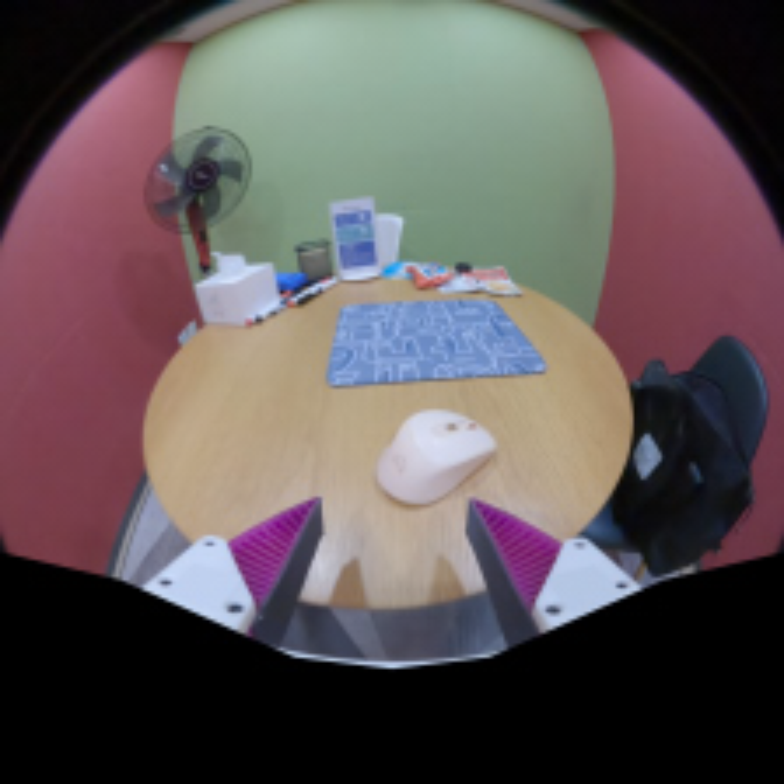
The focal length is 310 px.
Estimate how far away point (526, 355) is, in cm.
41.6
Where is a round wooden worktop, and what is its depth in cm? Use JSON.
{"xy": [246, 421], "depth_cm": 33.3}
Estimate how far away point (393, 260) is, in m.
1.003
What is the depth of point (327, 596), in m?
0.182
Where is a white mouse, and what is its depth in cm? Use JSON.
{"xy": [439, 456], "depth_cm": 23.7}
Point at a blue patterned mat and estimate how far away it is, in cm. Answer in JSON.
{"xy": [439, 341], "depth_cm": 45.0}
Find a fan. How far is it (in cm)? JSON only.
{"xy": [204, 176], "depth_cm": 69.9}
